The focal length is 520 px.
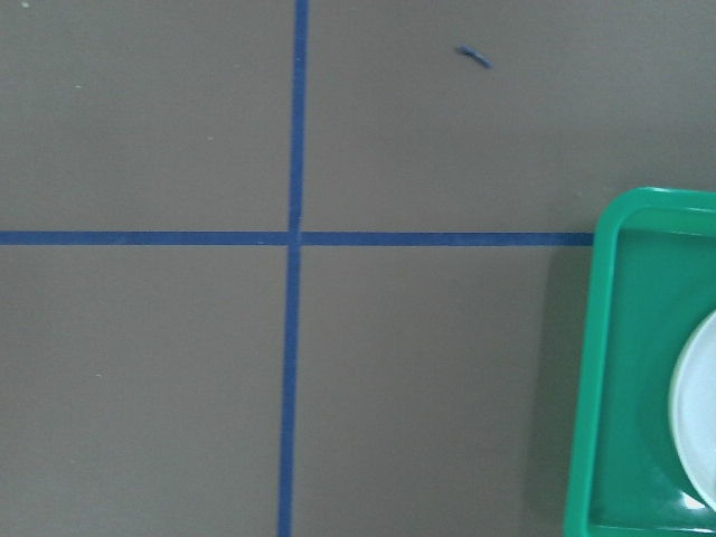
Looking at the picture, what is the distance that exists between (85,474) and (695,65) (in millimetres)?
558

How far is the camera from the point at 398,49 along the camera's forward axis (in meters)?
0.40

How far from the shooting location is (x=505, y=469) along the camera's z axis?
15.50 inches

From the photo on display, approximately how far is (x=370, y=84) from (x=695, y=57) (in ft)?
0.82

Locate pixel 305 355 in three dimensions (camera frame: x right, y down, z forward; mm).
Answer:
(-40, 63, 394)

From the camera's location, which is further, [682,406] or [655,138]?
[655,138]

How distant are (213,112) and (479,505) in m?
0.36

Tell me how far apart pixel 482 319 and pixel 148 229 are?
0.861 feet

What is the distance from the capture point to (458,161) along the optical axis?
15.60 inches

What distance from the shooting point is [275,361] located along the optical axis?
1.293 ft

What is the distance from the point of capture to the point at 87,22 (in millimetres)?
399

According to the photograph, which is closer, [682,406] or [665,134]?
[682,406]

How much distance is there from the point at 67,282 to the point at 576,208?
15.35 inches

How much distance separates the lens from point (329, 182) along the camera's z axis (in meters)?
0.40

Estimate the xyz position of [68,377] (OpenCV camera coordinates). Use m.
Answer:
(-0.219, 0.080, 0.393)

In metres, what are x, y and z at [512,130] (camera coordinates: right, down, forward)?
(0.118, -0.108, 0.397)

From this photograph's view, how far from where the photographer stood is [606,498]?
37.8 cm

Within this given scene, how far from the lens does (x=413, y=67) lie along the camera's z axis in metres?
0.40

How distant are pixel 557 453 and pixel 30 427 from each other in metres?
0.40

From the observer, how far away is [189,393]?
39.3 cm

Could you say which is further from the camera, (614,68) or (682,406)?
(614,68)
